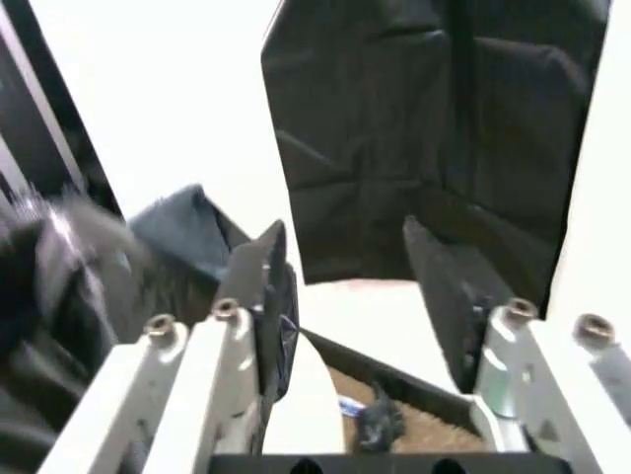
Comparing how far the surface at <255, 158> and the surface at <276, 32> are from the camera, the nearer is the surface at <276, 32>.
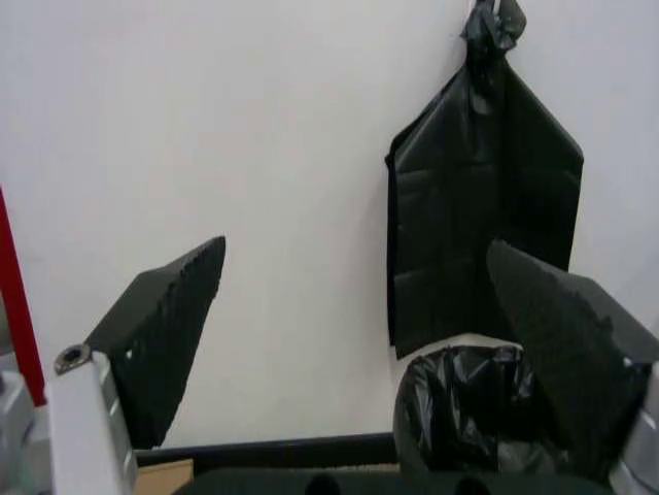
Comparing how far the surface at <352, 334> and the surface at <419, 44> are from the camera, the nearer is the surface at <419, 44>.
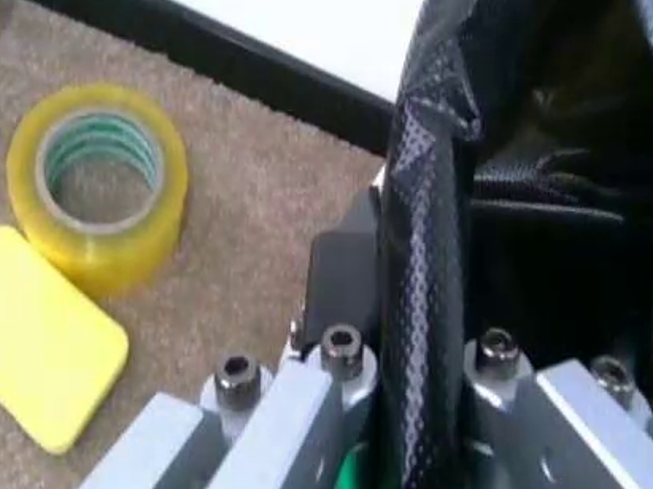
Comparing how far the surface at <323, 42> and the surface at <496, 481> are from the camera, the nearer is the surface at <496, 481>.
